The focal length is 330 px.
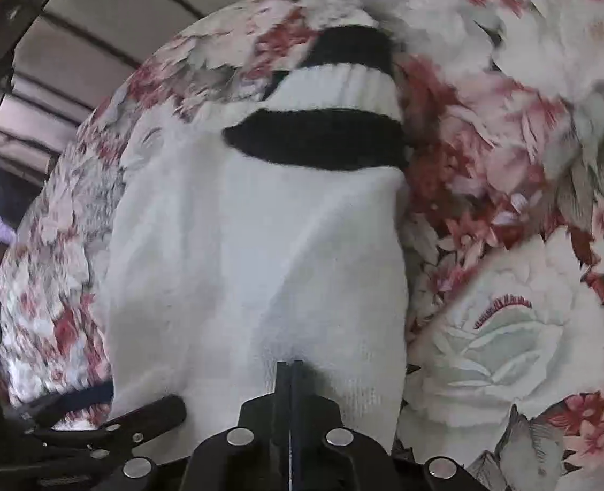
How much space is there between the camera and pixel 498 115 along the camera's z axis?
0.123 m

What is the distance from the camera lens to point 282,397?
0.095 metres

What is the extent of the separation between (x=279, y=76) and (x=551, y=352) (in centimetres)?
22.0

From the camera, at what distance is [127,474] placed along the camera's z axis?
5.3cm

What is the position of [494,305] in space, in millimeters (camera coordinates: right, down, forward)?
(73, 20, 106)

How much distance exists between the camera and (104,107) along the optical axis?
0.347 metres

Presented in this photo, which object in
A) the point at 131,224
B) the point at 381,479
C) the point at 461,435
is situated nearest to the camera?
the point at 381,479

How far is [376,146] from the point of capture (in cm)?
13.5

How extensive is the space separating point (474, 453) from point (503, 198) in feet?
0.331

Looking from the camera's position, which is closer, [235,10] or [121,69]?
[235,10]

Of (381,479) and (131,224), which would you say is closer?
(381,479)

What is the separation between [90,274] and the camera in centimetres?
28.5

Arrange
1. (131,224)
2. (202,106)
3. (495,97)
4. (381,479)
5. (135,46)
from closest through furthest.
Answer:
(381,479) < (495,97) < (131,224) < (202,106) < (135,46)

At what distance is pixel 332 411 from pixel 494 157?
0.120 metres

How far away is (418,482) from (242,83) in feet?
0.847

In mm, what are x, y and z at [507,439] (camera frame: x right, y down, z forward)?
(78, 68, 88)

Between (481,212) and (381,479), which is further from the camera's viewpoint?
(481,212)

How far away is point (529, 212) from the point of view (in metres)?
0.106

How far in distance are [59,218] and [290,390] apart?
42.2 centimetres

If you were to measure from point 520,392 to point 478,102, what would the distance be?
5.01 inches

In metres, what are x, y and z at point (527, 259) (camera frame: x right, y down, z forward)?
(0.085, 0.002, 0.103)

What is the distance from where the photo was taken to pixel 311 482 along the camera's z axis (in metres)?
0.062

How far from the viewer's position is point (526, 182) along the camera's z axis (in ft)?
0.359
